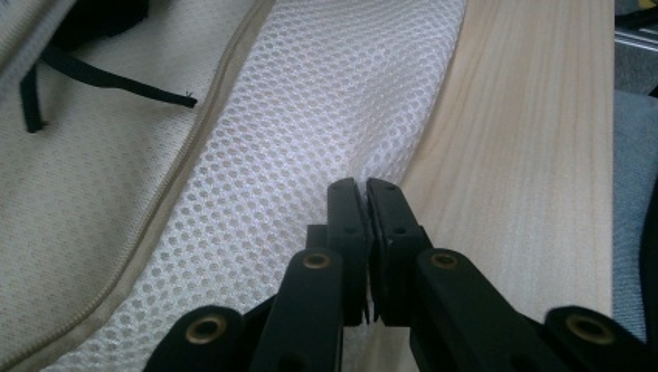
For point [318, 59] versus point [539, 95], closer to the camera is point [318, 59].
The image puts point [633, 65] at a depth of 0.991 metres.
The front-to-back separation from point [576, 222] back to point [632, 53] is 0.885 metres.
